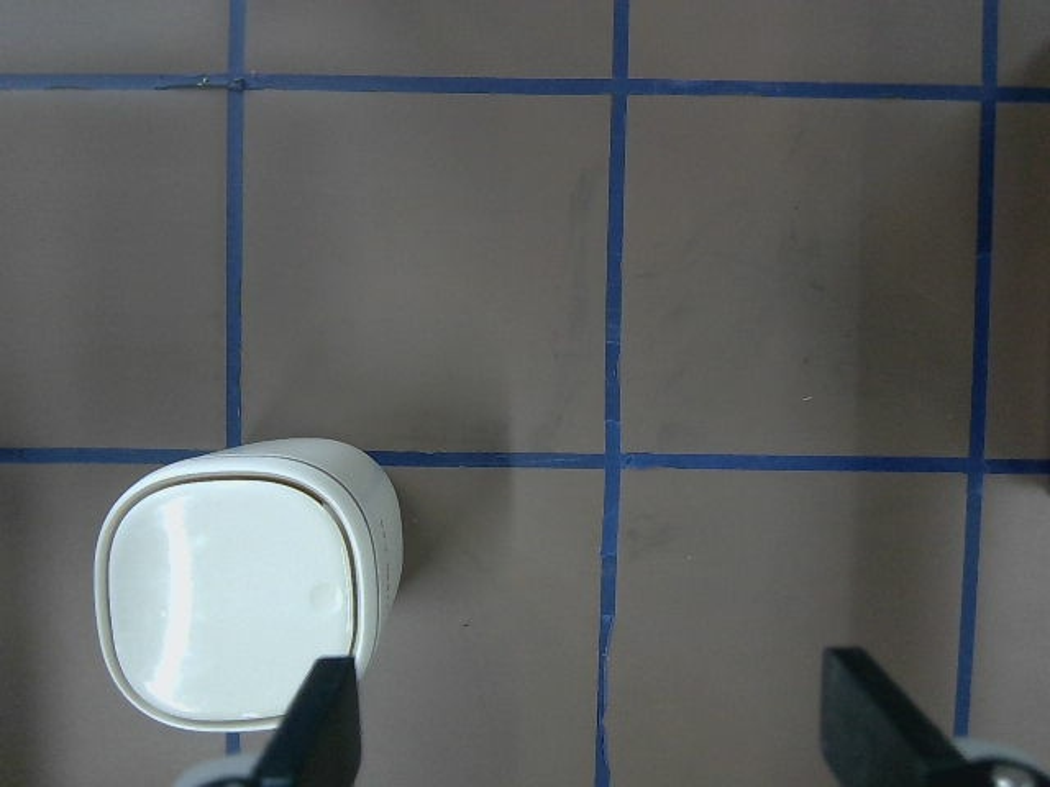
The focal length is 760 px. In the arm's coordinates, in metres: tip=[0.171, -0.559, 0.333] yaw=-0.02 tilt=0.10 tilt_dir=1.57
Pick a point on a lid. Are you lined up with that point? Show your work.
Lid: at (227, 574)
Going straight down, the gripper lands at: (551, 488)
Offset right in the picture ≈ -0.156 m
Offset up in the picture ≈ -0.022 m
Picture right, in the arm's axes = (cos(yaw), sin(yaw)) = (cos(-0.02), sin(-0.02)) = (1.000, -0.020)
Picture up, in the arm's axes = (-sin(yaw), cos(yaw)) = (0.020, 1.000)
Move = offset right × picture right + offset up × picture up = -0.156 × (1.000, -0.020) + (-0.022) × (0.020, 1.000) = (-0.156, -0.019) m
Goal = tip + move = (0.171, -0.559) + (-0.156, -0.019) = (0.015, -0.578) m
Distance to move = √((-0.156)² + (-0.019)²) = 0.157 m
Lined up (within 0.02 m)? 0.157 ≥ 0.02, so no
